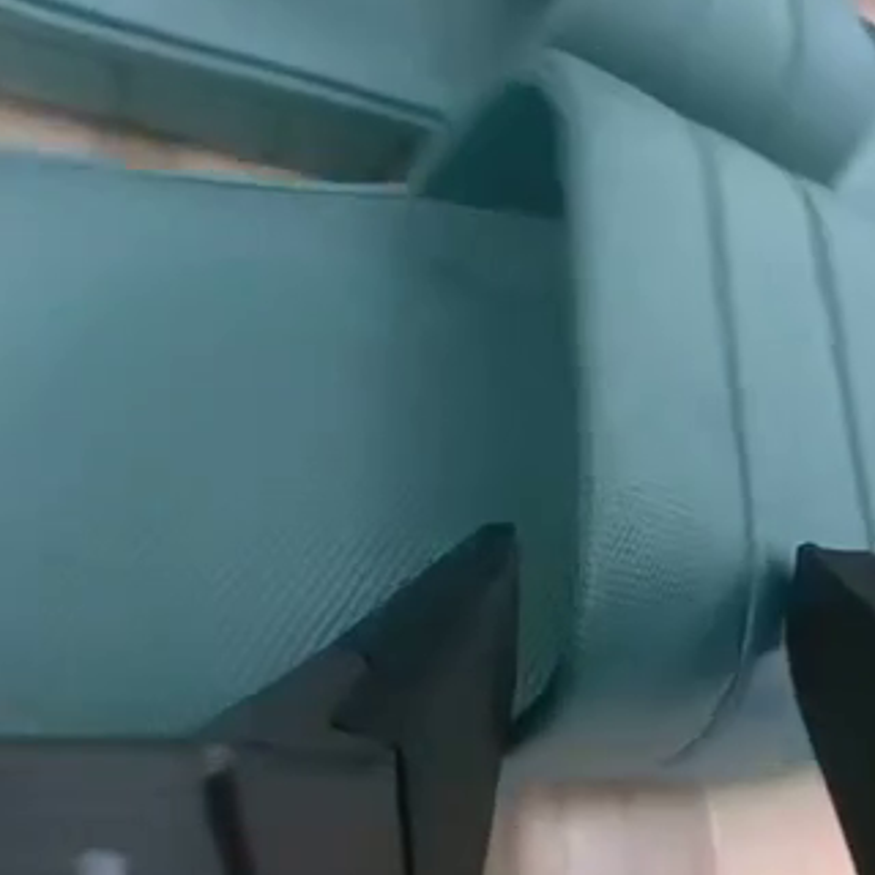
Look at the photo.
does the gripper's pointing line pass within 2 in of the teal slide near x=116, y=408 No.
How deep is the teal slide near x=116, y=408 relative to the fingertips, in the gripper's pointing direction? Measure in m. ~0.031 m.
